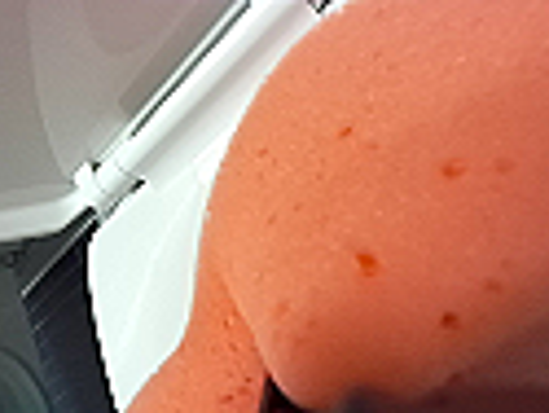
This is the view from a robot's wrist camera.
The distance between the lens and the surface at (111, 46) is 6.9 in.
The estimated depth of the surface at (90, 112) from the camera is 7.9 in.
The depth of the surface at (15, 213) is 9.3 in.
